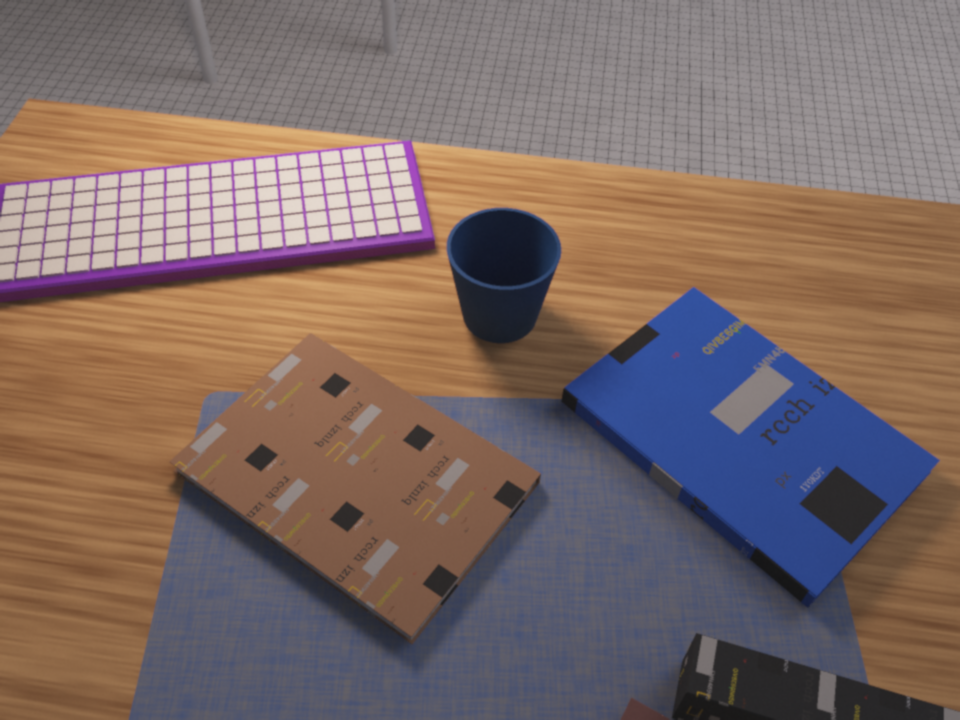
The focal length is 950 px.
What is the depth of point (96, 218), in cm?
78.3
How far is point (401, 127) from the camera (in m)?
1.870
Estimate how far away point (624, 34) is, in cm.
208.7
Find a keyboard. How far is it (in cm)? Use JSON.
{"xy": [210, 219], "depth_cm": 79.0}
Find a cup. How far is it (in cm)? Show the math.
Pixel: (502, 262)
Opposite edges: (472, 332), (518, 210)
Apparent span = √((518 - 472)² + (332 - 210)²) = 130 px
Physical span ≈ 9.9 cm
Distance = focal length × physical span / apparent span = 950 × 9.9 / 130 = 72.3 cm
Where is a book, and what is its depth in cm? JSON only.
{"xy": [359, 482], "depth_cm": 63.8}
